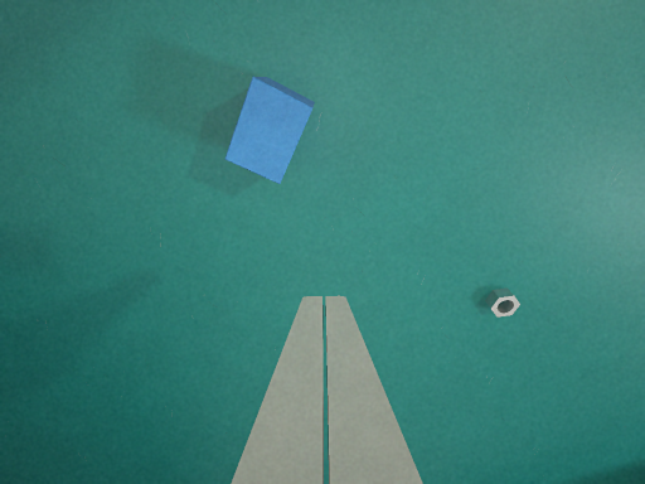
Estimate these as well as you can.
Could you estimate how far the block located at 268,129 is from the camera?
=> 0.199 m.
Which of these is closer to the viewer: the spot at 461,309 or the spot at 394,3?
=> The closer one is the spot at 394,3.
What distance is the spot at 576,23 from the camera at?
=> About 0.223 m from the camera.
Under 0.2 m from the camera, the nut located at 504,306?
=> no
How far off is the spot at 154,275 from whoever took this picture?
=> Estimated at 0.320 m.
